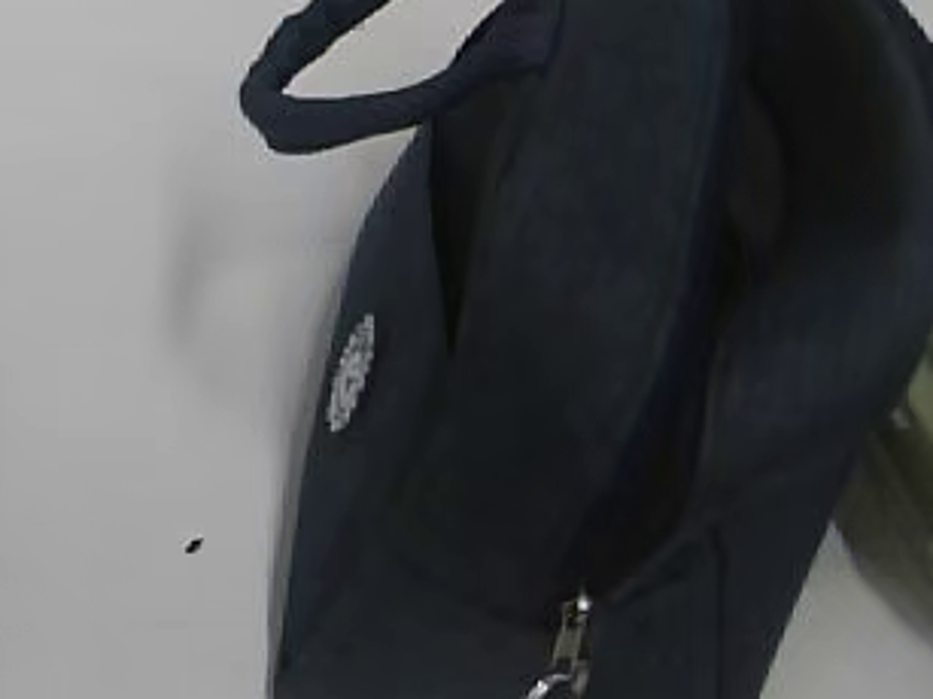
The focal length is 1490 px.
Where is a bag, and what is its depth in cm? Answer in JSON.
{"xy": [657, 250], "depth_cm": 32.2}
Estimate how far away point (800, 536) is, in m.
0.344
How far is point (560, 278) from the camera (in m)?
0.325
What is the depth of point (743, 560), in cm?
34.6
